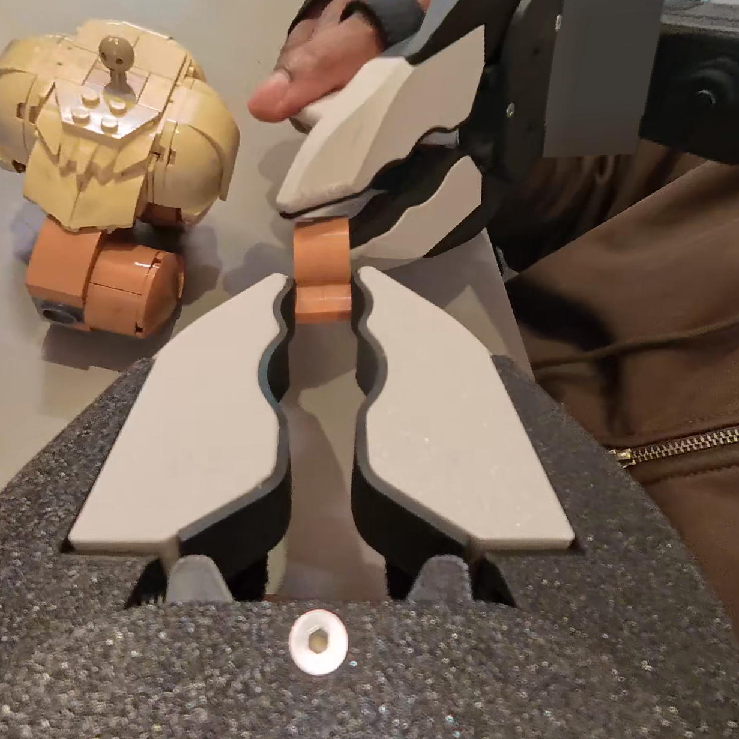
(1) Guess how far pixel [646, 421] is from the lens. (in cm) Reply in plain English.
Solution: It's roughly 25.6 cm from the lens.
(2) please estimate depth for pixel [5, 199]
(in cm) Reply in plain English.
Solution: Around 17.7 cm.
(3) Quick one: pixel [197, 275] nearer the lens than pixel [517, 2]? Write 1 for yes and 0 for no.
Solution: 0
